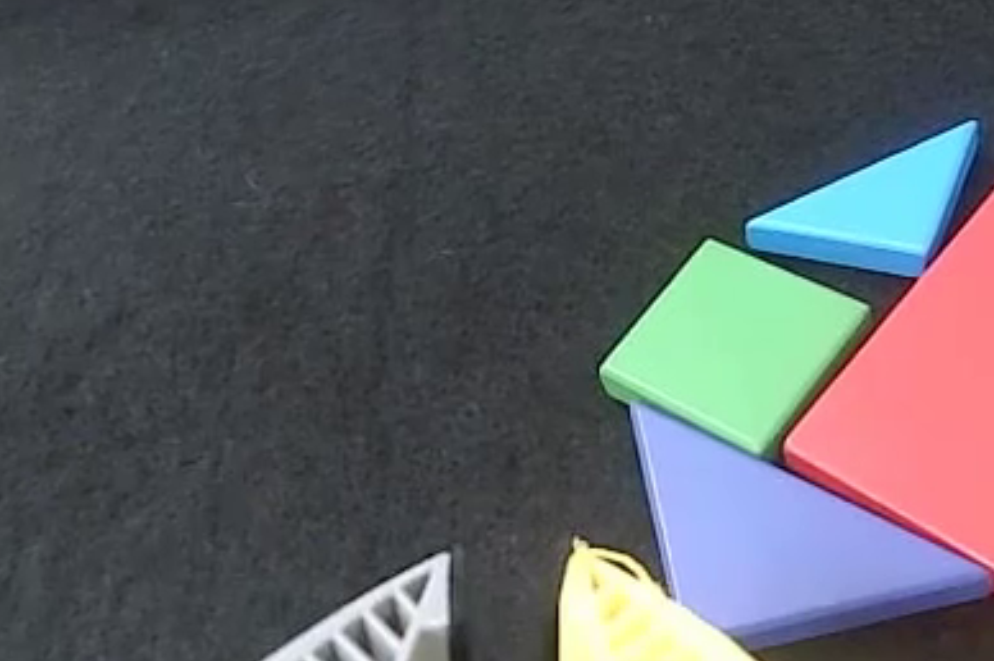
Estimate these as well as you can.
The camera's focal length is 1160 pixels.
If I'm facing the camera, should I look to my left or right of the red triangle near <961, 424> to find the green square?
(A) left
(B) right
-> (B)
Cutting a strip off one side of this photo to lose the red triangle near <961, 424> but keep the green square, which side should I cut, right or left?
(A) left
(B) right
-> (B)
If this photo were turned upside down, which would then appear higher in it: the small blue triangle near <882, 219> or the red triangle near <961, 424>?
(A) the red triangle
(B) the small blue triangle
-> (A)
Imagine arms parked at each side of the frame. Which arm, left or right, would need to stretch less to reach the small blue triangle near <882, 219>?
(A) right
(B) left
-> (A)
